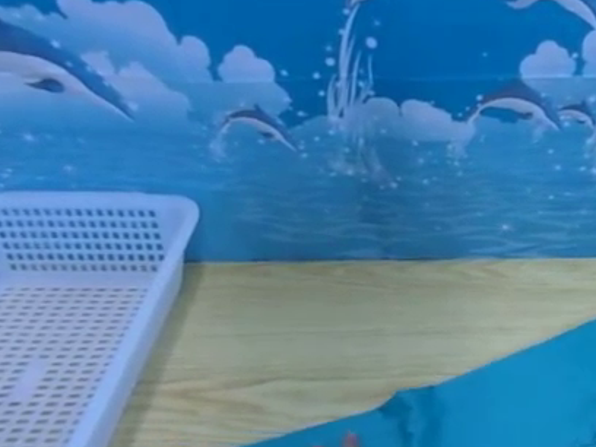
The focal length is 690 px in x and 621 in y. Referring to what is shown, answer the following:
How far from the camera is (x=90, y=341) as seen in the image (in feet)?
2.331

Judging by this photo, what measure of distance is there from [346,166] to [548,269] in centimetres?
25.6

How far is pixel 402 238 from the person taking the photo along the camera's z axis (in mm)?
729

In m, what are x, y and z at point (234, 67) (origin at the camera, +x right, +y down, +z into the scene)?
(-0.048, -0.139, 0.585)

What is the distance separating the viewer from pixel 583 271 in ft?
2.291

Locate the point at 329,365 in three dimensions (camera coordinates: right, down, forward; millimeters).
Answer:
(30, 145, 646)

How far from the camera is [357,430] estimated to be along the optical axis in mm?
577

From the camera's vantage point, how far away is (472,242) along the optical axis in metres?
0.723

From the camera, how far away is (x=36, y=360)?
701 millimetres

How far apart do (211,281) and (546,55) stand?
0.430m

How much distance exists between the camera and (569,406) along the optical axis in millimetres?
558

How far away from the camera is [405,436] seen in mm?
563

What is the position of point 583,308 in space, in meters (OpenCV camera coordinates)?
(0.282, 0.095, 0.650)

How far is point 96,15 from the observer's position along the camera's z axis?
58.4 centimetres

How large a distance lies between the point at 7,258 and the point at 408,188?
0.422m
